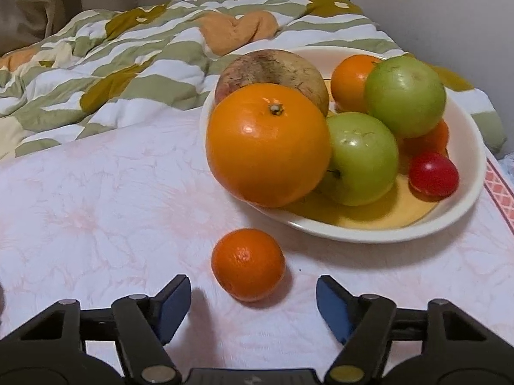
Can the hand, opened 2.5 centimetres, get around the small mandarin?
nope
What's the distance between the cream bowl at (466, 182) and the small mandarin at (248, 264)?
14.5 centimetres
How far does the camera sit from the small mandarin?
14.8 centimetres
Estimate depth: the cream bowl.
16.9 centimetres
